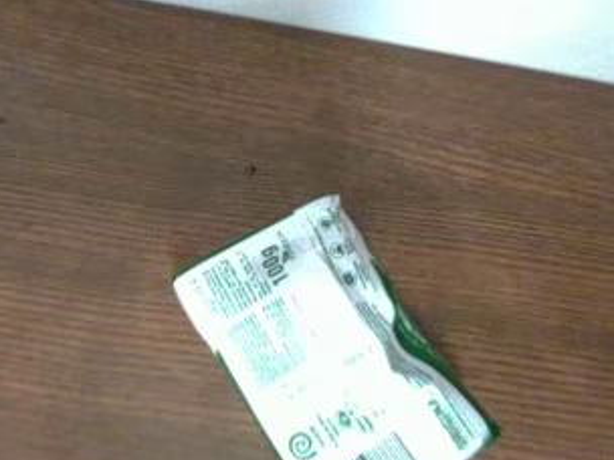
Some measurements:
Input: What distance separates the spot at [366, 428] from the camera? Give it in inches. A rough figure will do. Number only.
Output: 7
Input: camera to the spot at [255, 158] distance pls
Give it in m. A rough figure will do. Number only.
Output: 0.23
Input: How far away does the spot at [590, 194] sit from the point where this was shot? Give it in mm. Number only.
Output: 238
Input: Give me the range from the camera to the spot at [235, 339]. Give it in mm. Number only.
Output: 180
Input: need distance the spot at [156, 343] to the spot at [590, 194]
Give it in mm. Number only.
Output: 159
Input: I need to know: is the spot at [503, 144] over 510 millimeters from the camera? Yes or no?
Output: No.
